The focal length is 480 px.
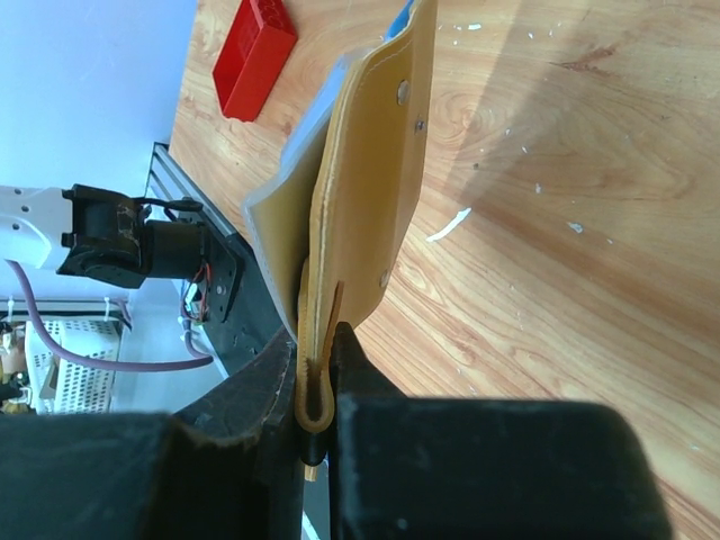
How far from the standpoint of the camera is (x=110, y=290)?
0.813m

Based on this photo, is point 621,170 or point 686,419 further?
point 621,170

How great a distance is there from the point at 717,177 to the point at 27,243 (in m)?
0.466

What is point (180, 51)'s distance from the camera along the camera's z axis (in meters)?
0.690

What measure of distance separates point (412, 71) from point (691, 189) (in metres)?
0.116

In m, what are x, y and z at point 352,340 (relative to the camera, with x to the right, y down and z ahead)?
(-0.002, 0.017, 0.118)

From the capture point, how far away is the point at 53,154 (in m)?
0.667

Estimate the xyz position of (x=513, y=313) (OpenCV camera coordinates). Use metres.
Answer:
(0.072, 0.020, 0.230)

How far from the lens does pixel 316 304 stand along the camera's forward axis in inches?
4.04

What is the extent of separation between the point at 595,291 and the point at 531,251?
3.5 centimetres

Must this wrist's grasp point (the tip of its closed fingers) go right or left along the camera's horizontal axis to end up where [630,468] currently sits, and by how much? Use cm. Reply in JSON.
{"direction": "right", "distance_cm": 3.1}

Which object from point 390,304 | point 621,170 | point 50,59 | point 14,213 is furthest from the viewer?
point 50,59

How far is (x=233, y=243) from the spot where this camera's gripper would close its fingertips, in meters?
0.360

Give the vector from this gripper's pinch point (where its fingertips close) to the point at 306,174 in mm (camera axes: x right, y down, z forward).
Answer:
(1, -37, -47)

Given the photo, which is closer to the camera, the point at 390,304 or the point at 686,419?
the point at 686,419

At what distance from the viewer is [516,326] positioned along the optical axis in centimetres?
22.9

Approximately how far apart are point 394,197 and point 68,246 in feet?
1.245

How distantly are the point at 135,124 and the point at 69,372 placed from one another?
441 millimetres

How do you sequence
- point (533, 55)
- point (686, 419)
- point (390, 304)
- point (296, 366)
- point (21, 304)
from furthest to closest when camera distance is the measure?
point (21, 304) → point (390, 304) → point (533, 55) → point (686, 419) → point (296, 366)

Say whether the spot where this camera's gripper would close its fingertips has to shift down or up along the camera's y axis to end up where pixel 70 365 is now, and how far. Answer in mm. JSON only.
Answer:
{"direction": "down", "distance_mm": 145}

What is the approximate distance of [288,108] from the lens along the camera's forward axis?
0.415 m

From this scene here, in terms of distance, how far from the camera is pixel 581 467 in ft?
0.106

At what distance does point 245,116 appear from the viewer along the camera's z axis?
1.488 ft

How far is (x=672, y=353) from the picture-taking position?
0.178m

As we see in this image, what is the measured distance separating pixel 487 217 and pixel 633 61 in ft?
0.289

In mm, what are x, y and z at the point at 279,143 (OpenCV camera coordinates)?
(-71, -112, 424)

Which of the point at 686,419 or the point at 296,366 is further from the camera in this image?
the point at 686,419
